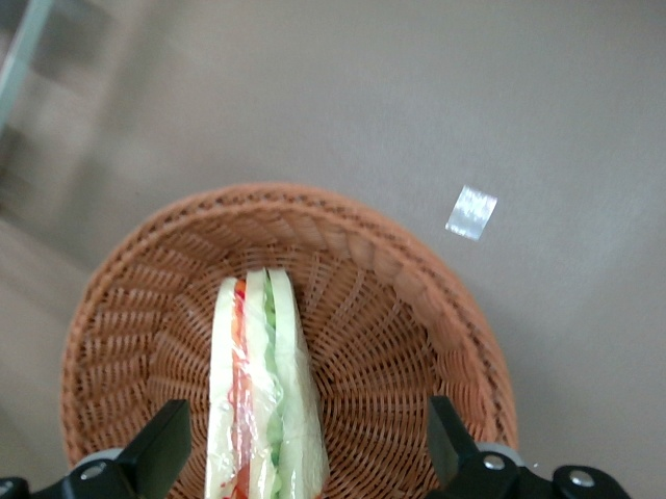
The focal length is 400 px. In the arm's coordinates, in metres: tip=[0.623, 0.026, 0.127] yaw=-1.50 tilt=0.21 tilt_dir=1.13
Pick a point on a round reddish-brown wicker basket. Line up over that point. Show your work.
Round reddish-brown wicker basket: pixel (399, 335)
Going straight down, the gripper lands at: (349, 319)
Offset right in the image ≈ 0.034 m
Offset up in the image ≈ -0.010 m
Image right, in the arm's axes = (cos(yaw), sin(yaw)) = (cos(-1.50), sin(-1.50)) = (0.071, -0.997)
Image up, in the arm's axes = (-sin(yaw), cos(yaw)) = (0.997, 0.071)
Move = offset right · image right + offset up · image up = 0.034 · (0.071, -0.997) + (-0.010) · (0.997, 0.071) = (-0.008, -0.035) m
New position = tip + move = (0.623, 0.026) + (-0.008, -0.035) = (0.615, -0.009) m
Length of the move = √((-0.008)² + (-0.035)²) = 0.036 m
Lined up before moving (within 0.02 m)? 0.036 ≥ 0.02, so no
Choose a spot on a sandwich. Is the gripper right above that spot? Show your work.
Sandwich: pixel (266, 452)
Going straight down, the gripper lands at: (349, 319)
Offset right in the image ≈ -0.027 m
Offset up in the image ≈ -0.045 m
Image right, in the arm's axes = (cos(yaw), sin(yaw)) = (cos(-1.50), sin(-1.50)) = (0.071, -0.997)
Image up, in the arm's axes = (-sin(yaw), cos(yaw)) = (0.997, 0.071)
Move = offset right · image right + offset up · image up = -0.027 · (0.071, -0.997) + (-0.045) · (0.997, 0.071) = (-0.047, 0.024) m
New position = tip + move = (0.623, 0.026) + (-0.047, 0.024) = (0.576, 0.050) m
Length of the move = √((-0.047)² + 0.024²) = 0.053 m
Lined up (within 0.02 m)? 0.053 ≥ 0.02, so no
